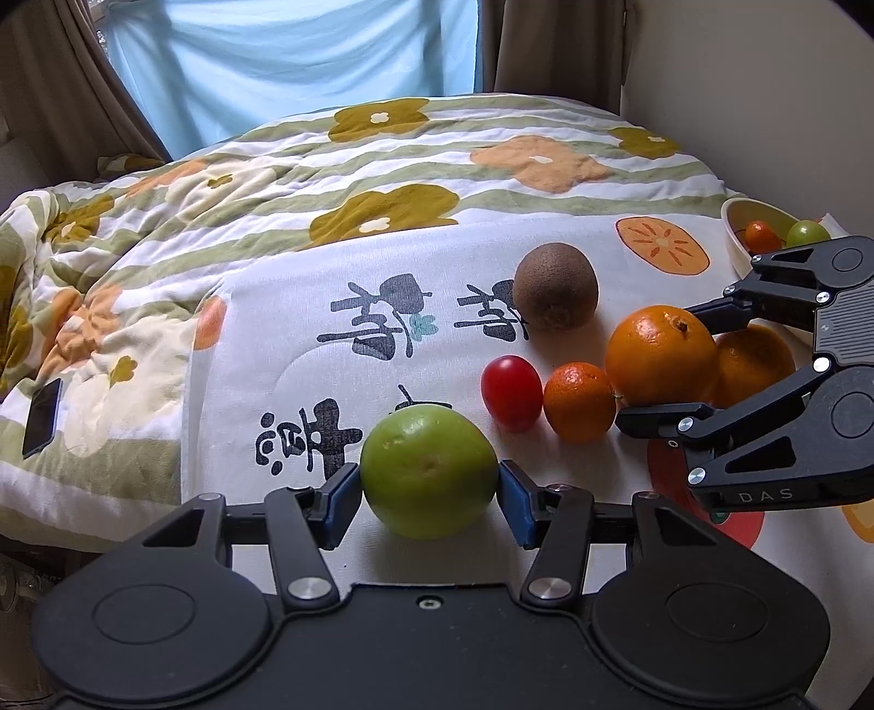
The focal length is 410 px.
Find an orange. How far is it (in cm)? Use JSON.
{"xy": [578, 392], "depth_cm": 16.5}
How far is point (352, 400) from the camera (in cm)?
20.4
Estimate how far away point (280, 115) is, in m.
1.154
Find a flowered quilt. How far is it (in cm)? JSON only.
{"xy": [110, 272], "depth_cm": 62.8}
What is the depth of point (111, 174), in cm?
97.2
